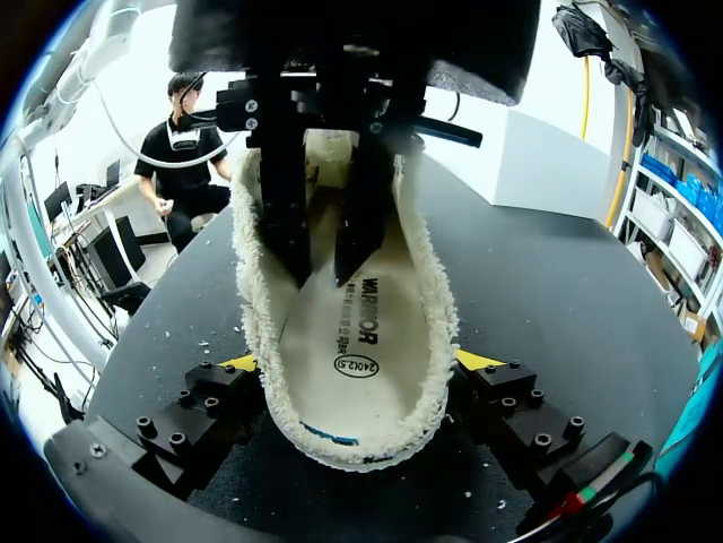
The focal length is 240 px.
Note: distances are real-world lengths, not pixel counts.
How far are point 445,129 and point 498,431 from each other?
0.11 m

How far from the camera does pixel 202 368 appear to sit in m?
0.07

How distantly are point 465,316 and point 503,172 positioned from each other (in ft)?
0.77

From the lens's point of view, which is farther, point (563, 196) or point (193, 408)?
point (563, 196)

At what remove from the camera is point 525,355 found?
0.11 metres

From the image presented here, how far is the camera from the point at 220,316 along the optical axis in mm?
139

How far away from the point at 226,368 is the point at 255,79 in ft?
0.35

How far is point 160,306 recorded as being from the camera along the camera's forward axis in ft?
0.47

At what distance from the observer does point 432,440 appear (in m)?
0.08

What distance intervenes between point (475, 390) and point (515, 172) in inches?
12.26

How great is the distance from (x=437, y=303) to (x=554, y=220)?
0.33 m

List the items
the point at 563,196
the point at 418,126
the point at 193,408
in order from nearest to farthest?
the point at 193,408
the point at 418,126
the point at 563,196

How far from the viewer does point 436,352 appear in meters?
0.08

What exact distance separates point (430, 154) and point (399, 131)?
0.52m

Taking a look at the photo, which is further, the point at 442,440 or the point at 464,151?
the point at 464,151

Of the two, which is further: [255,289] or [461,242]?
[461,242]

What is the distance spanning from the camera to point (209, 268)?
0.18 meters

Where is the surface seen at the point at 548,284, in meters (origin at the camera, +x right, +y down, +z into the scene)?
(0.162, 0.014, 0.163)

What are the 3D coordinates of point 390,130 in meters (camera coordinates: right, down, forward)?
(0.010, -0.052, 0.079)

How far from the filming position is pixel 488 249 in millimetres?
204

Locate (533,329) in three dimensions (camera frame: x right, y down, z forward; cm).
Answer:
(11.6, 4.2, 12.8)

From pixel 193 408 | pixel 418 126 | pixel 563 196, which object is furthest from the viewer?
pixel 563 196

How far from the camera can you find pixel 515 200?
288 millimetres
